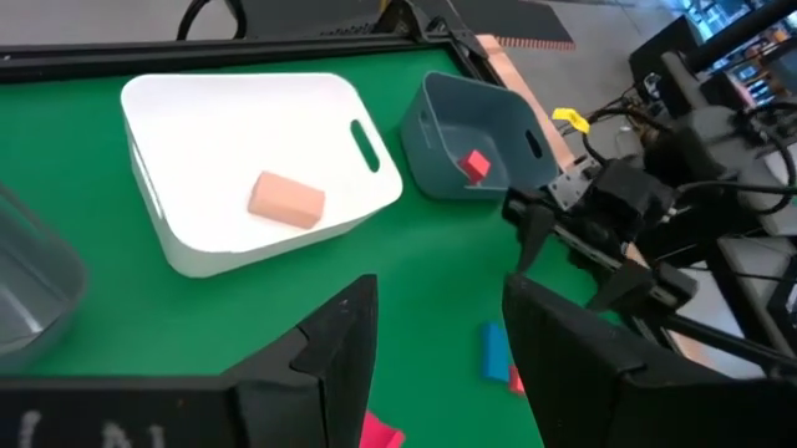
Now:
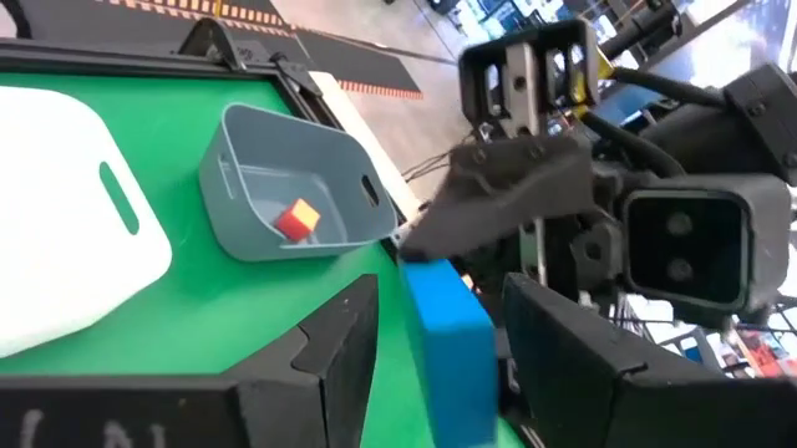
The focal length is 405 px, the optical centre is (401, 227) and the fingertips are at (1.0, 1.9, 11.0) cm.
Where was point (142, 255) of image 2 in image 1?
[378, 187]
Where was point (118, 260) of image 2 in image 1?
[360, 189]
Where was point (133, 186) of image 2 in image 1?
[377, 137]
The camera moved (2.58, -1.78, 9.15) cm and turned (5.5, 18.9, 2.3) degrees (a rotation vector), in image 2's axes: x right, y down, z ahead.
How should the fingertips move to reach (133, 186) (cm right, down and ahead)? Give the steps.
Match in image 1: (377, 137)
Lens distortion: small
With the camera's turn undone = (377, 137) rotated by (-5.5, -18.9, -2.3) degrees = (233, 176)
Parallax in x = 233 - 133 = 100 px
Pixels from centre = 233 - 401 = -168 px
Depth = (focal length * move right - pixels from centre * move ahead) / parallax = (405 * 2.58 - (-168) * 9.15) / 100 = (1044.9 - (-1537.2)) / 100 = 2582.1 / 100 = 25.8 cm
Right of the camera: about -17.3 cm
Down from the camera: about -2.7 cm
From the fingertips = (right, down, depth) - fingertips = (-17.3, -2.7, 25.8) - (1.0, 1.9, 11.0) = (-18.3, -4.6, 14.8) cm
Is that point where the fingertips would close? no
